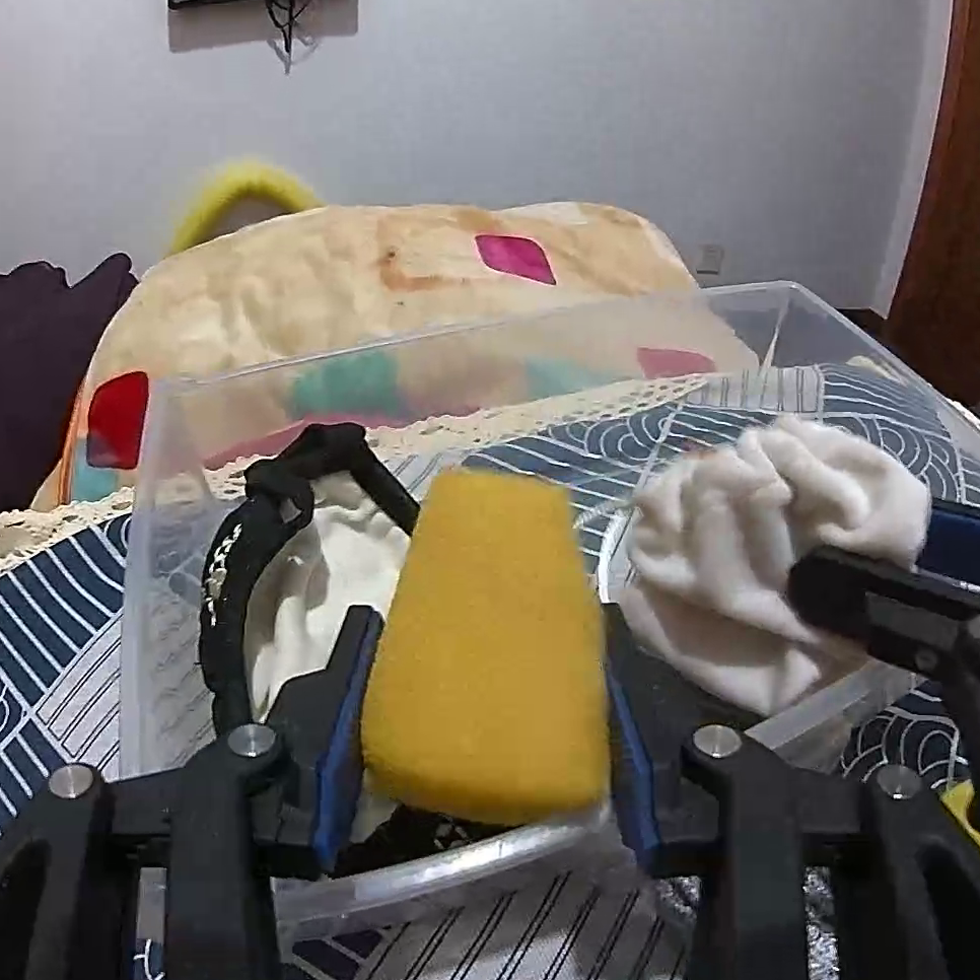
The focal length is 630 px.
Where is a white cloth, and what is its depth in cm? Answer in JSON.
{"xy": [725, 521], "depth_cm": 14.1}
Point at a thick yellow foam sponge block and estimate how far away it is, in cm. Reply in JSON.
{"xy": [483, 709], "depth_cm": 9.2}
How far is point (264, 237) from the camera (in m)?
0.649
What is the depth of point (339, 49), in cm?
111.3
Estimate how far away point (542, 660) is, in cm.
9.9
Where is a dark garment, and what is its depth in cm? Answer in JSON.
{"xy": [15, 366], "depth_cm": 50.2}
